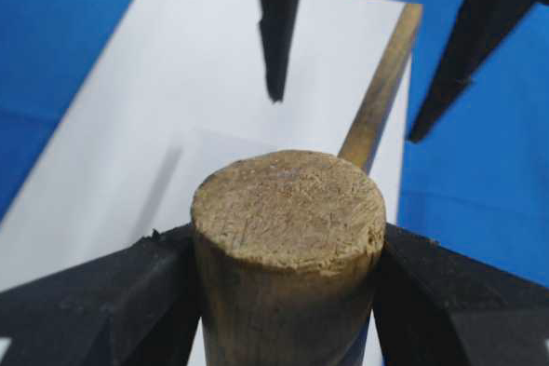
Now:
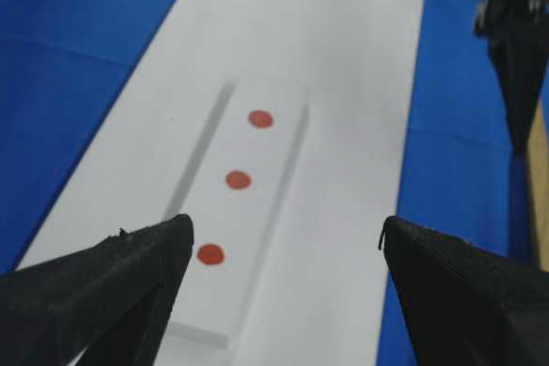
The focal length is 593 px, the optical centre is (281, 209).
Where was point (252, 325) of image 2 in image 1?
out of view
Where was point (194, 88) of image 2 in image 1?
[132, 153]
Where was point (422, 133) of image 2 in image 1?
[416, 201]
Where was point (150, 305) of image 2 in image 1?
on the gripper
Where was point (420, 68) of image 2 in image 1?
[410, 113]
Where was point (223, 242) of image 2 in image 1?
out of view
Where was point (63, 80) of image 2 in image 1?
out of view
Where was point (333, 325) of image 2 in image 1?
out of view
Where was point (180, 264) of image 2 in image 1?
on the gripper
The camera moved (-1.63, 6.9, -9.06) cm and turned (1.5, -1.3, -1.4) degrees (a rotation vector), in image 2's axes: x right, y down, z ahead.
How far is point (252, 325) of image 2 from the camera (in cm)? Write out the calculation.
Same point in image 1: out of view, so can't triangulate
Estimated depth ≈ 35.9 cm
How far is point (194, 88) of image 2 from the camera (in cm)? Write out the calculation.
Same point in image 1: (132, 153)
Lens distortion: small
Without the rotation = (132, 153) rotated by (-1.5, 1.3, 1.4) degrees = (148, 165)
Disparity in y = 165 − 88 = 77 px
Pixels from centre = 165 − 209 = -44 px
Depth = (focal length × move down − pixels from centre × move ahead) / disparity = (593 × 6.9 − (-44) × (-9.06)) / 77 = (4091.7 − 398.64) / 77 = 3693.06 / 77 = 48.0 cm
